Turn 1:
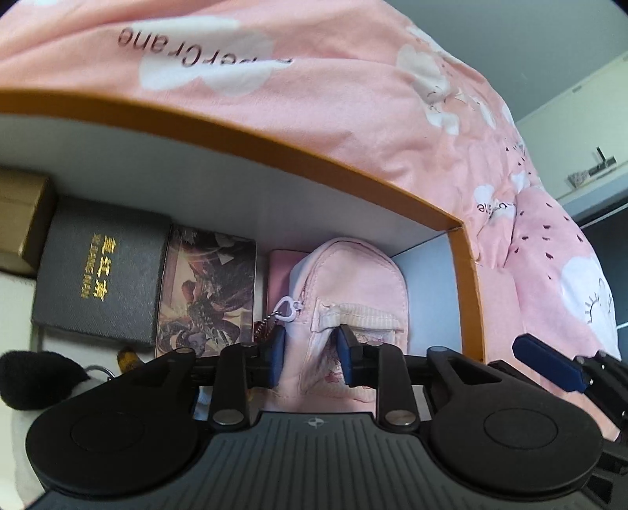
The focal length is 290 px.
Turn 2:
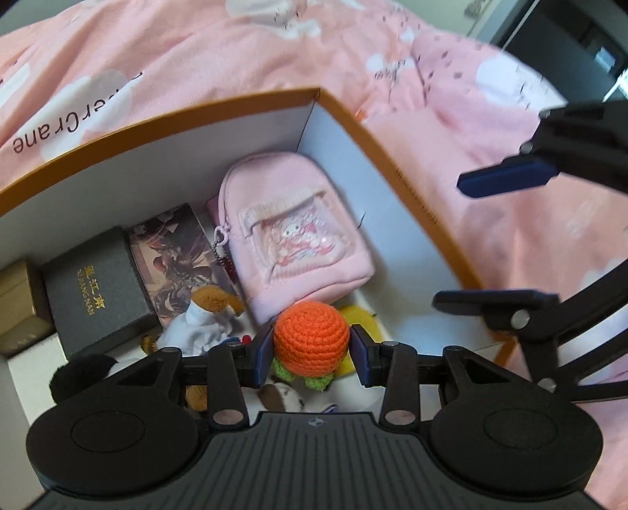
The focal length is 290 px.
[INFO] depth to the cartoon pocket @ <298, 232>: 7.3 inches
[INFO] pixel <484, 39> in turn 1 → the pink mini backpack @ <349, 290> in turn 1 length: 80.6 inches
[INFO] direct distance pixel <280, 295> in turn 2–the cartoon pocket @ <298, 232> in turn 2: 1.7 inches
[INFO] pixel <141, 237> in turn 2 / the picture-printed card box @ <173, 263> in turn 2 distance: 1.3 inches
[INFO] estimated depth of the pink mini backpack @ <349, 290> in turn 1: 6.7 inches
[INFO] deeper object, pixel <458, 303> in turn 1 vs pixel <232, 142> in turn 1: Pixel <458, 303> in turn 1
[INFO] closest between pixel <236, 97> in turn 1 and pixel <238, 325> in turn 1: Pixel <238, 325> in turn 1
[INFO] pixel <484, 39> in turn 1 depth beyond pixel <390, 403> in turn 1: 44.8 inches
